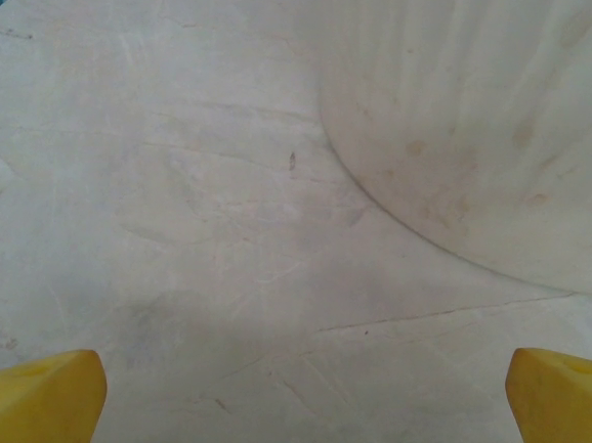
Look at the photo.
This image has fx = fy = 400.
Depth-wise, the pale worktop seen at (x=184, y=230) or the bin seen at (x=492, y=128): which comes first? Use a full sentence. Looking at the pale worktop seen at (x=184, y=230) and the bin seen at (x=492, y=128), the camera sits closer to the bin.
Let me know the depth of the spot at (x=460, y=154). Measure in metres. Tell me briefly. The spot at (x=460, y=154) is at a depth of 0.119 m.
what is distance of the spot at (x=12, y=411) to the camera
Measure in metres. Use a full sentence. Along the camera's viewing axis, the spot at (x=12, y=411) is 0.066 m out.
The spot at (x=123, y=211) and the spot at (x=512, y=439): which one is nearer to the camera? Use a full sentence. Between the spot at (x=512, y=439) and the spot at (x=123, y=211), the nearer to the camera turns out to be the spot at (x=512, y=439).
